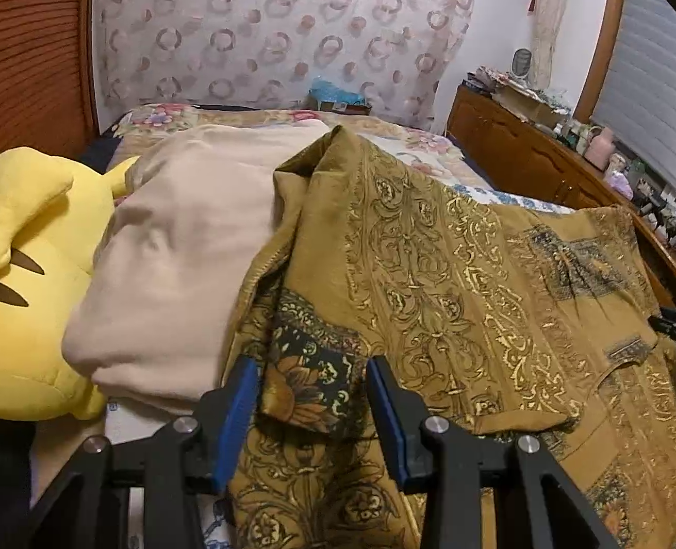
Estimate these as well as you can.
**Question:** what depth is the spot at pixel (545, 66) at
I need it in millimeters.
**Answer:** It's about 1414 mm away.

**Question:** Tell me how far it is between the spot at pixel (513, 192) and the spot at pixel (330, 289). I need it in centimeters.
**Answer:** Looks like 184.2 cm.

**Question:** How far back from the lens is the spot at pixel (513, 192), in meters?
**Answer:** Somewhere near 1.595 m.

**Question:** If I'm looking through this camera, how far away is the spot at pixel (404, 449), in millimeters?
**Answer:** 71 mm.

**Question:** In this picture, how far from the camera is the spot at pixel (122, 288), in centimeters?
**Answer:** That's 14.2 cm.

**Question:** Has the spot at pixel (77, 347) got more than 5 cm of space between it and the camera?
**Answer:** yes

